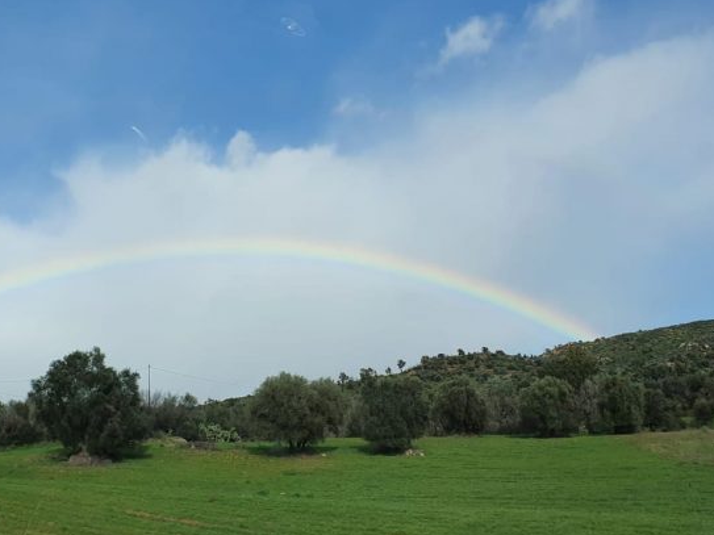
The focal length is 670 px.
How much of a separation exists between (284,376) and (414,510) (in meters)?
33.5

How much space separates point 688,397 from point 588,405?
58.5 feet

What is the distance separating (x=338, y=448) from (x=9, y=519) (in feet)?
136

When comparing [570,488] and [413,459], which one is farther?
[413,459]

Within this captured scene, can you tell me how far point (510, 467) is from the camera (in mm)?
43819

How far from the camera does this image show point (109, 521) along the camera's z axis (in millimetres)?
20381

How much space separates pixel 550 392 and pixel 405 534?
167 feet

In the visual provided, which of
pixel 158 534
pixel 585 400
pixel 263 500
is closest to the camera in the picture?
pixel 158 534

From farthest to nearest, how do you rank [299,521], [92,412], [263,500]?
[92,412] → [263,500] → [299,521]

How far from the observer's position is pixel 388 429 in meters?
55.0

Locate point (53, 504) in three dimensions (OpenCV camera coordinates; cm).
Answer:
(-1027, 801, 2273)

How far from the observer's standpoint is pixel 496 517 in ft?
77.0

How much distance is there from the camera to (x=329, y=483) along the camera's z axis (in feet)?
126

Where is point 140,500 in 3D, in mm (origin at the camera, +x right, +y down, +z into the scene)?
(-8351, 8966, 25935)

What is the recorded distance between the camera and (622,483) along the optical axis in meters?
33.7

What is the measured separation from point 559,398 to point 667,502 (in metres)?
42.0

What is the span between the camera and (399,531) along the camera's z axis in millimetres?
20586

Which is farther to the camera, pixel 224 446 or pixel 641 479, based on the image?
pixel 224 446

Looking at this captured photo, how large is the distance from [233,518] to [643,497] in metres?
17.2

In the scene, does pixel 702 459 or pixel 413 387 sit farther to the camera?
pixel 413 387

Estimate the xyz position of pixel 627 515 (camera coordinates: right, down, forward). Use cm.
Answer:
(934, 858, 2360)

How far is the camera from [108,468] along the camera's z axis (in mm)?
45431

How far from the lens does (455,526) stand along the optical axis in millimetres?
21533
